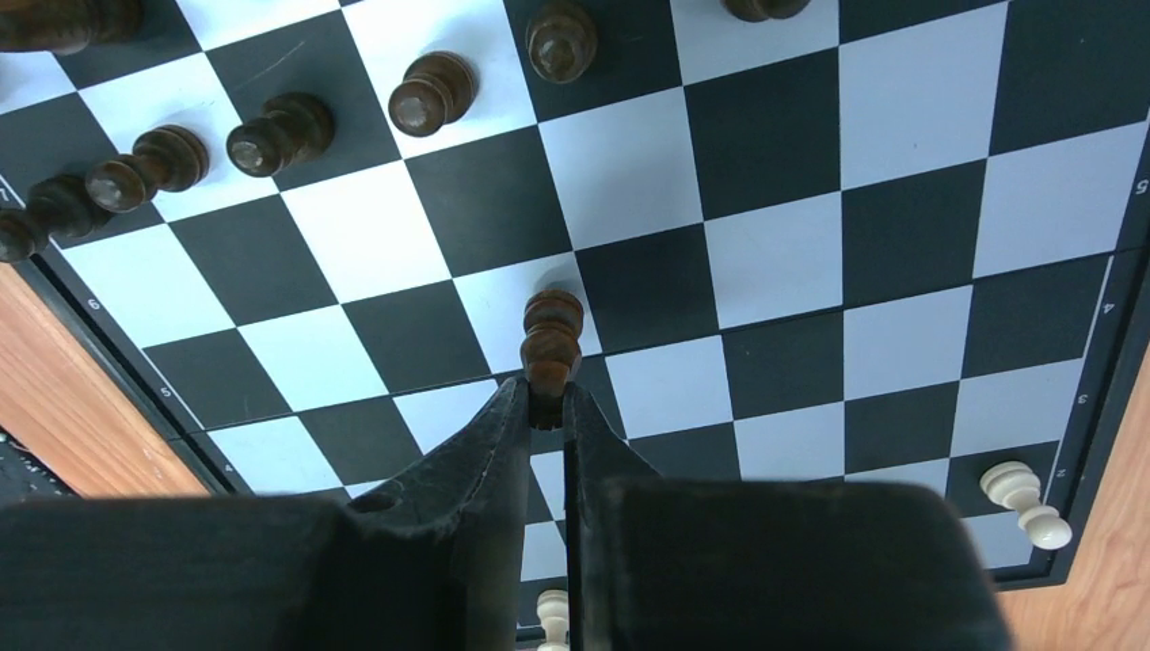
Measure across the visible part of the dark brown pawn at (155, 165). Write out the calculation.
True size: about 2.8 cm
Endpoints: (92, 198), (201, 143)
Size in the image = sqrt((201 - 92)^2 + (198 - 143)^2) = 122 px
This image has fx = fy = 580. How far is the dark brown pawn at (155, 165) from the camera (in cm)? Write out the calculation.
Distance = focal length * true size / size in the image = 580 * 2.8 / 122 = 13.3 cm
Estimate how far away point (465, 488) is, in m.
0.080
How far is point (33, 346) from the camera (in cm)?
20.9
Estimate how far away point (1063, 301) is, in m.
0.166
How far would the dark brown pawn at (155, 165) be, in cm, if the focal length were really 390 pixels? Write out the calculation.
Distance = focal length * true size / size in the image = 390 * 2.8 / 122 = 9.0 cm
